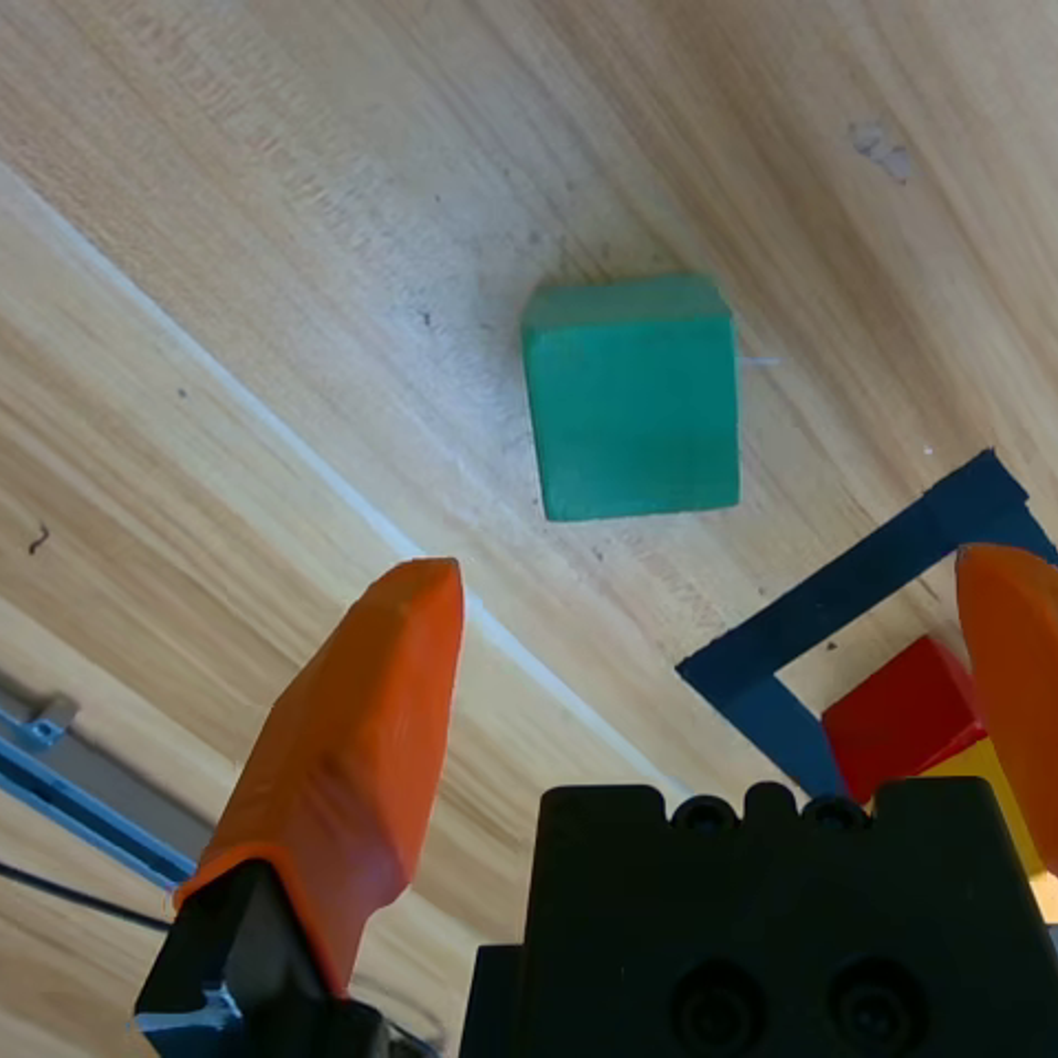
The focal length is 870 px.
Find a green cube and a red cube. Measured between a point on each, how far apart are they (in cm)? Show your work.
Green cube: pixel (631, 362), depth ~ 16.4 cm
Red cube: pixel (911, 715), depth ~ 23.0 cm
Difference in the image plane ~ 10.8 cm
Depth difference = 23.0 - 16.4 = 6.6 cm
Total distance = sqrt(difference in the image plane**2 + depth difference**2) = sqrt(10.8**2 + 6.6**2) = 12.7 cm
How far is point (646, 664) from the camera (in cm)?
24.5
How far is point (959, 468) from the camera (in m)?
0.22
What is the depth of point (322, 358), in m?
0.20
